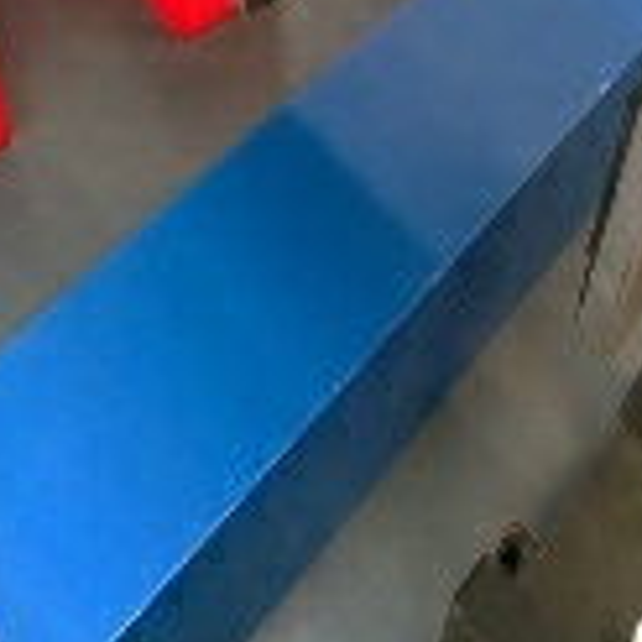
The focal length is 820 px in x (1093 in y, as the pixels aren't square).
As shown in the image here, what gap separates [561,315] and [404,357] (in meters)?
0.052

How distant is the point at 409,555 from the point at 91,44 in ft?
0.401

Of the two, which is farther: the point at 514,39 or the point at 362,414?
the point at 514,39

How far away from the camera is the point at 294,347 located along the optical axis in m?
0.119

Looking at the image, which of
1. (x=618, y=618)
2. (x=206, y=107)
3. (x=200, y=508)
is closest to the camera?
(x=200, y=508)

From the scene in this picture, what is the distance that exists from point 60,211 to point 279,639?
0.085m

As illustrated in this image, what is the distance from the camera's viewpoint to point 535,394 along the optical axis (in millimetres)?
158

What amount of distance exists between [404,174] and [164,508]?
0.055 m

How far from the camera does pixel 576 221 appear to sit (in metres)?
0.170

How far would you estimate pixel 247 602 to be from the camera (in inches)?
5.03

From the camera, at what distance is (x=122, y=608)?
10.3 cm

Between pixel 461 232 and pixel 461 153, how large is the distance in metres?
0.013

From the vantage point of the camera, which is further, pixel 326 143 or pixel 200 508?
pixel 326 143

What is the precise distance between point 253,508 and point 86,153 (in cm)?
9.7

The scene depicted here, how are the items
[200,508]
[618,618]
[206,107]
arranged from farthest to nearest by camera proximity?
[206,107] > [618,618] > [200,508]

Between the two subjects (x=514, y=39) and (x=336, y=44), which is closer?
(x=514, y=39)

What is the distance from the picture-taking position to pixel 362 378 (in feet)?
0.390

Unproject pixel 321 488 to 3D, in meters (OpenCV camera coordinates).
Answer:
(0.000, 0.019, 0.128)

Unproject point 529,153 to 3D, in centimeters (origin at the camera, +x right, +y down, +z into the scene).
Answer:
(3.5, -2.1, 13.5)

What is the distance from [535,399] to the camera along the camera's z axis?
157 mm

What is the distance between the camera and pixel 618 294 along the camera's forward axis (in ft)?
0.430

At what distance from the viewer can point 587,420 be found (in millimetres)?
156

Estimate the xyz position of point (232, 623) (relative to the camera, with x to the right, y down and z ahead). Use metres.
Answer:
(-0.013, 0.035, 0.127)
